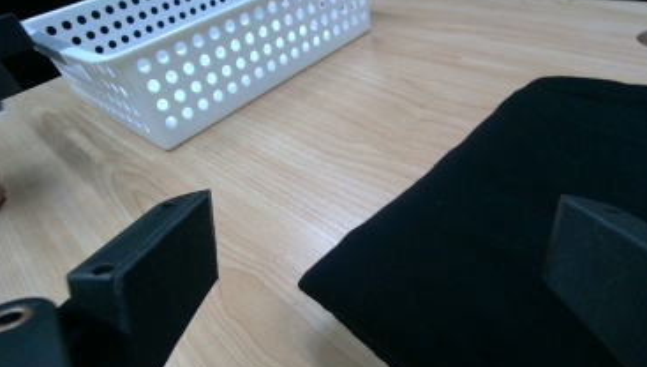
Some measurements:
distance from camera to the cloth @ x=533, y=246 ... 0.14 metres
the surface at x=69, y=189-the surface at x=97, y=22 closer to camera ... the surface at x=69, y=189
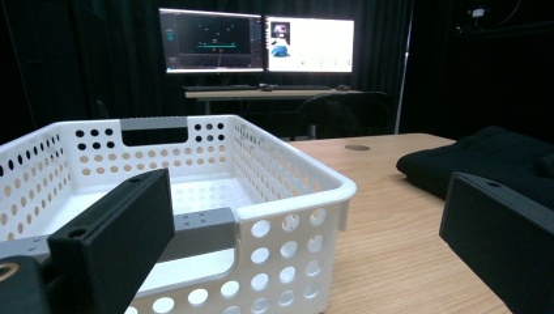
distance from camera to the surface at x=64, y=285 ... 0.05 metres
